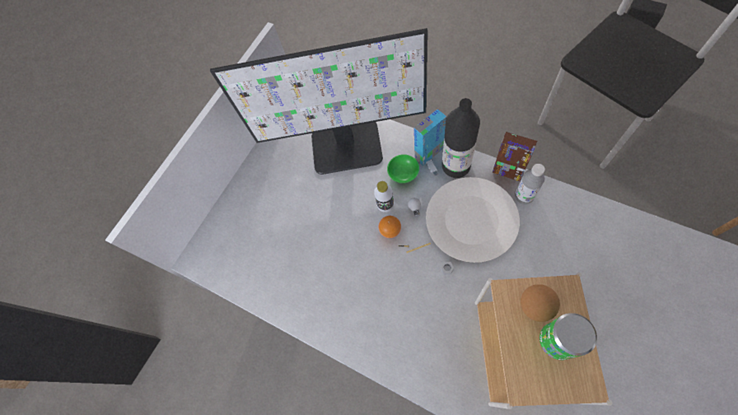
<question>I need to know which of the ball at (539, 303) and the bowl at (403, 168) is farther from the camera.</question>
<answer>the bowl</answer>
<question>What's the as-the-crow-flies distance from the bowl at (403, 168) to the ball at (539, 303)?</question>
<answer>approx. 64 centimetres</answer>
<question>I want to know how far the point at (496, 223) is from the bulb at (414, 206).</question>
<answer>approx. 24 centimetres</answer>
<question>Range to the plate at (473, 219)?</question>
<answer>approx. 126 centimetres</answer>
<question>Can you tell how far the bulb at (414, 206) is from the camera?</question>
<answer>approx. 126 centimetres</answer>
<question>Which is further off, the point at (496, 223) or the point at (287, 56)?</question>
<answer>the point at (496, 223)</answer>
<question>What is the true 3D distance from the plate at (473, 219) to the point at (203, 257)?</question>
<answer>approx. 81 centimetres</answer>
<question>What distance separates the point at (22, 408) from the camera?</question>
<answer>approx. 201 centimetres</answer>
